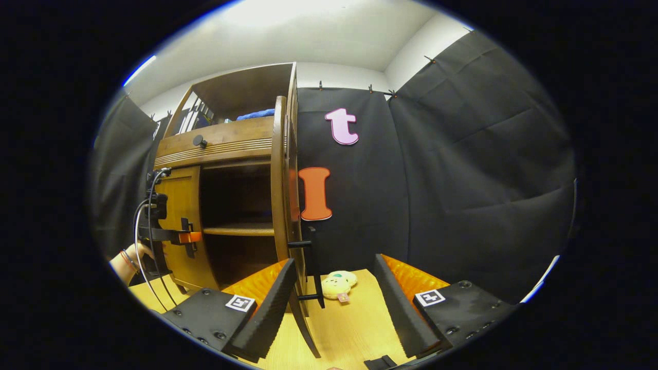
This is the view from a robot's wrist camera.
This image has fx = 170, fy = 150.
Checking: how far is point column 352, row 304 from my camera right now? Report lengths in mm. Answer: 508 mm
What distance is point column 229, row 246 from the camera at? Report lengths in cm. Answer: 69.7 cm
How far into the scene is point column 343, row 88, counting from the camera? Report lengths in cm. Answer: 109.6 cm
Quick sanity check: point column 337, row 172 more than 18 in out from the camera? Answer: Yes
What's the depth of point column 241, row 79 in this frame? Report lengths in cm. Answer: 60.3 cm
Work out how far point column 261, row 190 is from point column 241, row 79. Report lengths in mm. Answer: 720 mm
